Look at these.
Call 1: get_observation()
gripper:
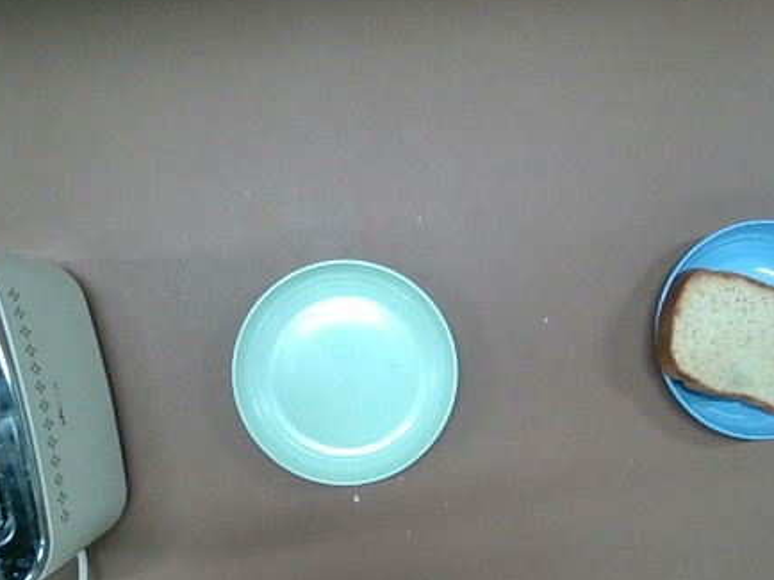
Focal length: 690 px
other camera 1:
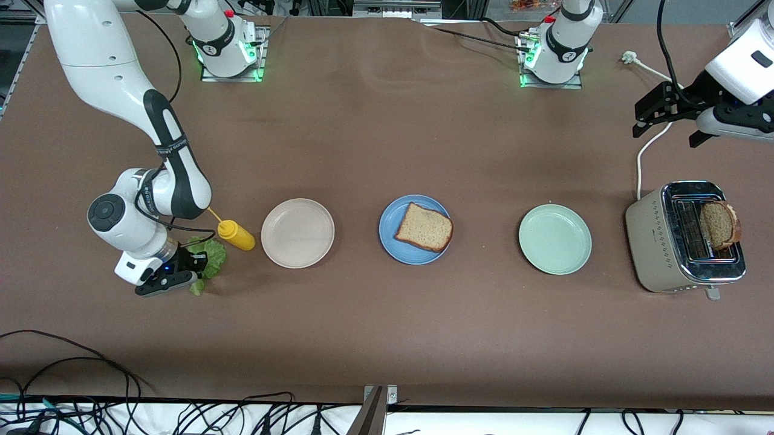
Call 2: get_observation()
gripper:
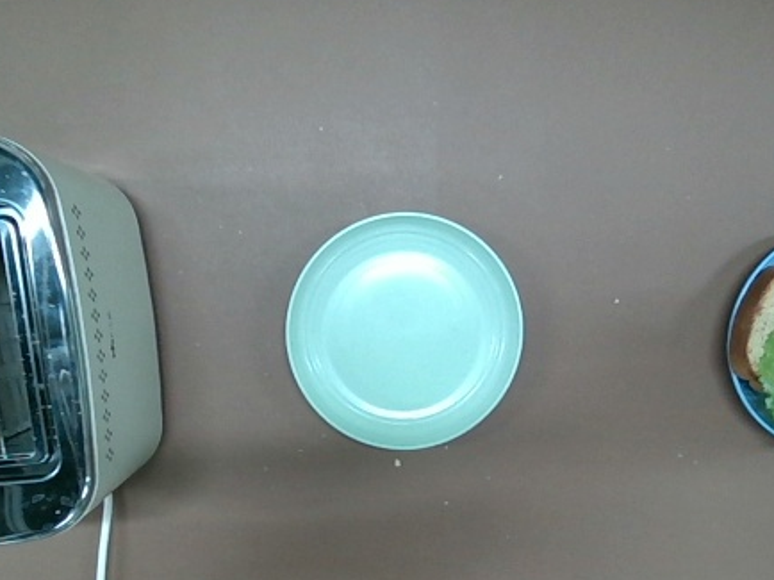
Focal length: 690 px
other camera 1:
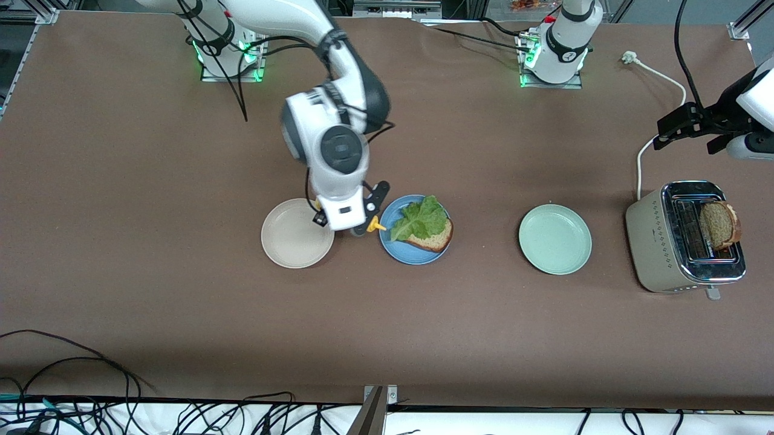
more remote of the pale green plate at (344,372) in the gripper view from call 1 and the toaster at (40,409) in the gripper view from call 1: pale green plate
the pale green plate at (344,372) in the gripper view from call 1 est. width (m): 0.198
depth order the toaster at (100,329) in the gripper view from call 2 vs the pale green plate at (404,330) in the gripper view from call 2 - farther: pale green plate
